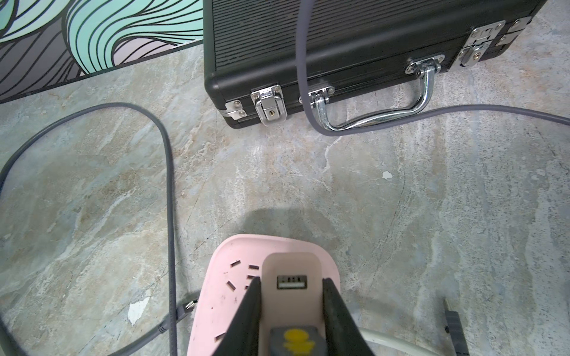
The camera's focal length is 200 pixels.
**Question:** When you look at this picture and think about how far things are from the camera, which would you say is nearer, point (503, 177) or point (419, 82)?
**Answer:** point (503, 177)

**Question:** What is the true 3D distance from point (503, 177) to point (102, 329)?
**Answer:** approx. 371 millimetres

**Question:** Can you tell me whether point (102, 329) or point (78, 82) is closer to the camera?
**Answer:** point (102, 329)

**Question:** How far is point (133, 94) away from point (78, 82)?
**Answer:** approx. 111 millimetres

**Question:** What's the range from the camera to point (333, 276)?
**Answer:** approx. 135 millimetres

